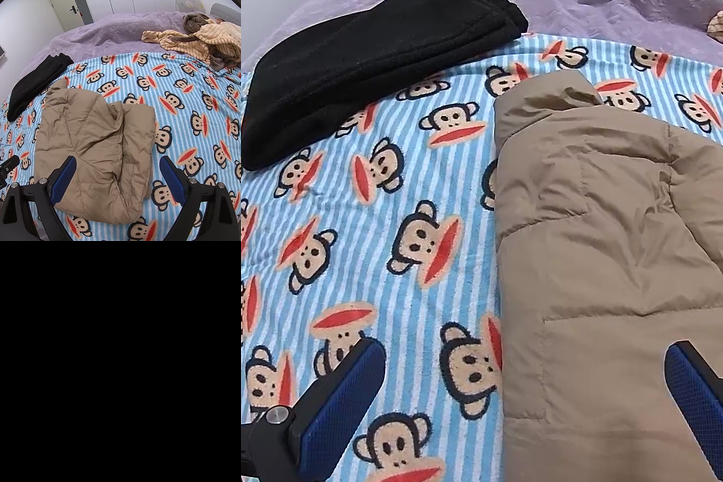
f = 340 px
**Question:** Depth to the folded black garment @ (367,63), please. Report lengths in inches.
**Answer:** roughly 15.3 in

**Question:** Depth to point (267,440), please. Report lengths in inches.
**Answer:** roughly 2.2 in

**Question:** Depth to point (299,27), please. Report lengths in inches.
**Answer:** roughly 23.7 in

**Question:** Depth to point (367,253), please. Report lengths in inches.
**Answer:** roughly 12.8 in

**Question:** Depth to point (244,355), please. Report lengths in inches.
**Answer:** roughly 10.5 in

